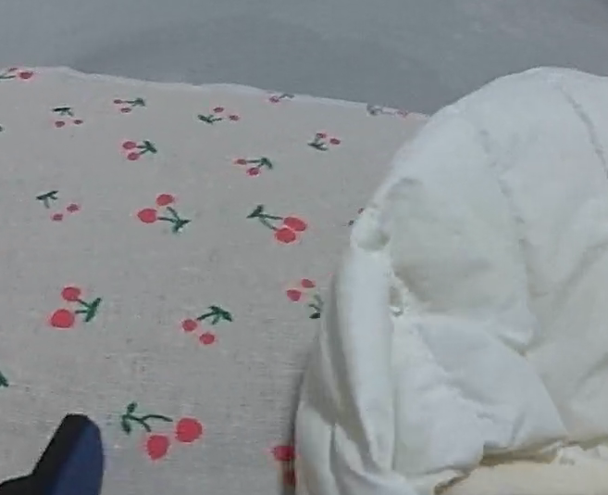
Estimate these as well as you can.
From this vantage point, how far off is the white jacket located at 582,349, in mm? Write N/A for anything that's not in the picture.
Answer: 108
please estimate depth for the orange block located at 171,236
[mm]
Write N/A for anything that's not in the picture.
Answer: N/A
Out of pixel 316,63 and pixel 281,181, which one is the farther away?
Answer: pixel 316,63
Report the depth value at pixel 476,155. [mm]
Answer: 118
